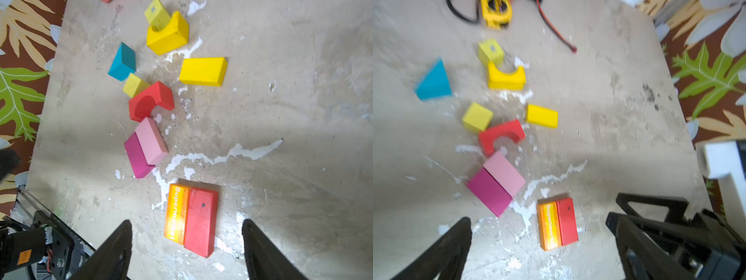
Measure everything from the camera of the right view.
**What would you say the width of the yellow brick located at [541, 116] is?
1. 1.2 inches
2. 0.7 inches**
1. 1.2 inches

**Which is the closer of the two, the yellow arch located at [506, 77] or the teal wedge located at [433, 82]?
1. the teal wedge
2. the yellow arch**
1. the teal wedge

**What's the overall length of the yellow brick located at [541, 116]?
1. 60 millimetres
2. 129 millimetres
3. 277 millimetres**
1. 60 millimetres

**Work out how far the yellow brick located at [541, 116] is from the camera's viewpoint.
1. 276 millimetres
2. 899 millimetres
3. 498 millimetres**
1. 276 millimetres

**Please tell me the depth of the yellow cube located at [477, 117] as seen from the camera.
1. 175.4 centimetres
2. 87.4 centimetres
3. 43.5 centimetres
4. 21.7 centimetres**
4. 21.7 centimetres

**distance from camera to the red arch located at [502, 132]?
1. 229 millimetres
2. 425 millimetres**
1. 229 millimetres

